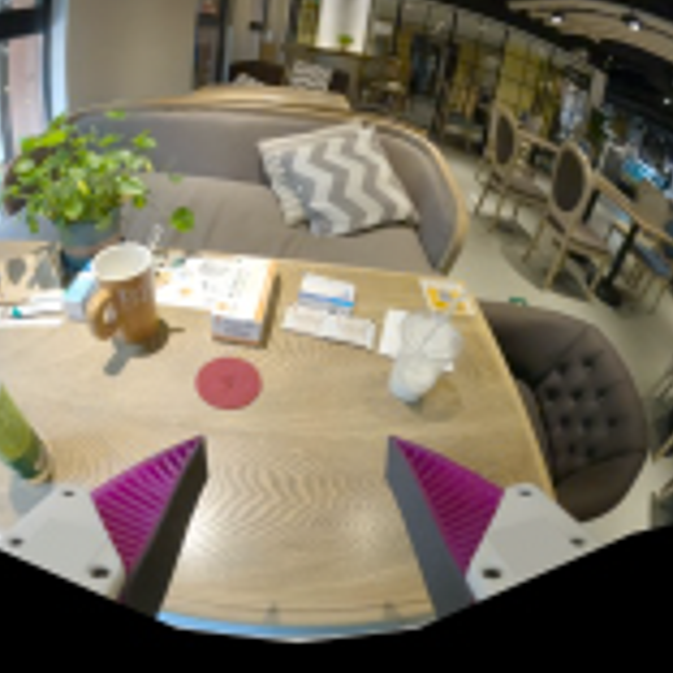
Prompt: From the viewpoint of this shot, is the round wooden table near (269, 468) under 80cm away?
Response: Yes

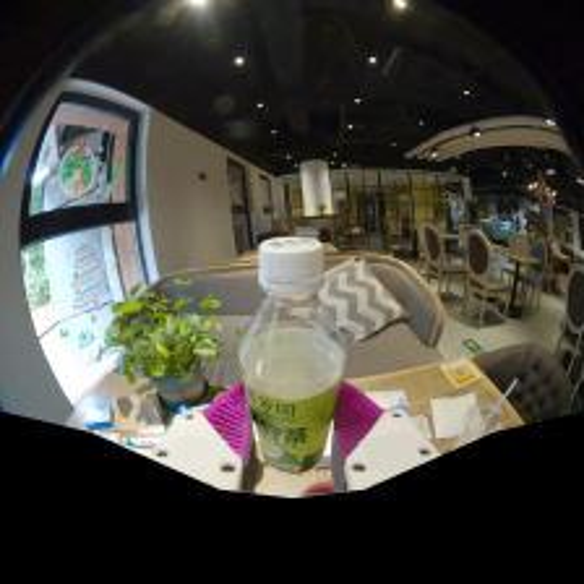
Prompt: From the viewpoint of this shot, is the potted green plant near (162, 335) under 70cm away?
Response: Yes

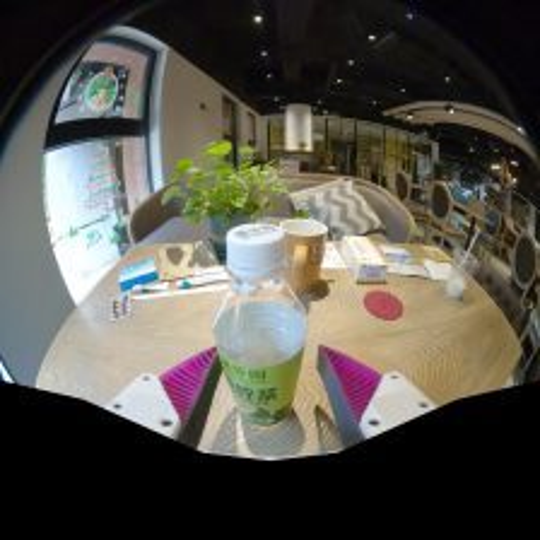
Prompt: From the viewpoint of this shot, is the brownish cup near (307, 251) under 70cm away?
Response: Yes

